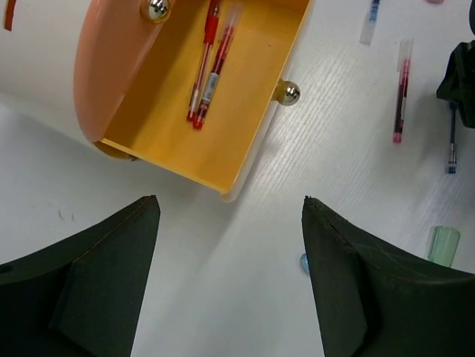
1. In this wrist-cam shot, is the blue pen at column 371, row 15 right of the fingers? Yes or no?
Yes.
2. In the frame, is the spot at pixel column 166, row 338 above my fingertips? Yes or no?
No.
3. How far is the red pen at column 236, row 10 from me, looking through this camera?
Looks like 38.1 cm.
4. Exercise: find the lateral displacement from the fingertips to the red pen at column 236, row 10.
It's 0.2 cm right.
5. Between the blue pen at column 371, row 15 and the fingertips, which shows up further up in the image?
In the image, the blue pen at column 371, row 15 appears further up.
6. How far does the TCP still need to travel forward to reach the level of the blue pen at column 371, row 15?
37.7 cm along the approach axis.
